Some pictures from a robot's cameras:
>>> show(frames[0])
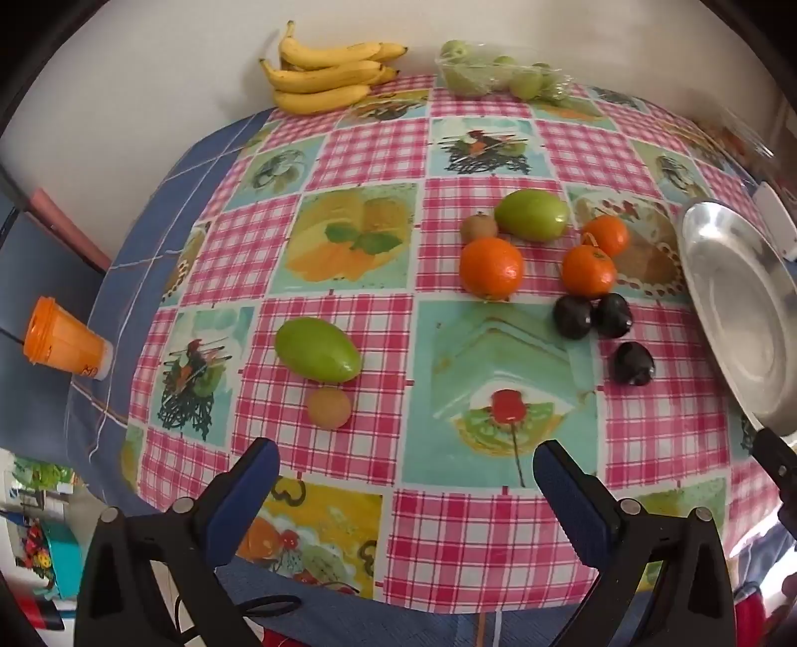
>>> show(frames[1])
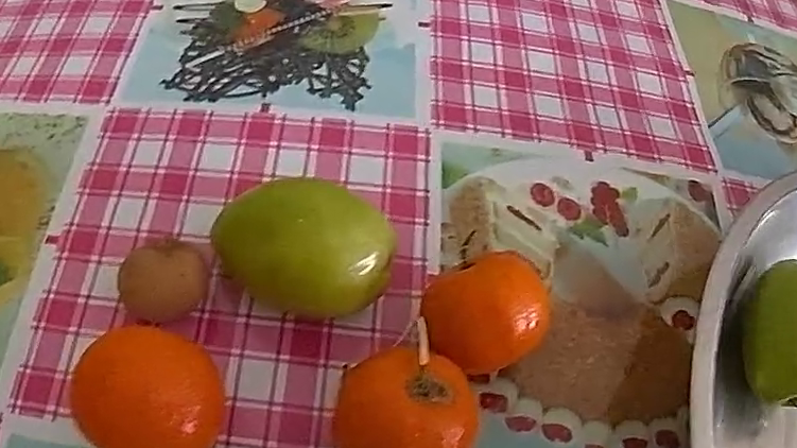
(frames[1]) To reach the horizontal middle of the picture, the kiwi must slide right.
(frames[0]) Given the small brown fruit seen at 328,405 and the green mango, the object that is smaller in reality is the small brown fruit.
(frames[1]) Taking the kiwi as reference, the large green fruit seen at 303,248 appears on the right side in the photo.
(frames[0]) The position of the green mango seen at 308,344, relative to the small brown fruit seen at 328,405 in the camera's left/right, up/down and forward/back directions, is 0.01 metres to the left, 0.03 metres up and 0.00 metres forward.
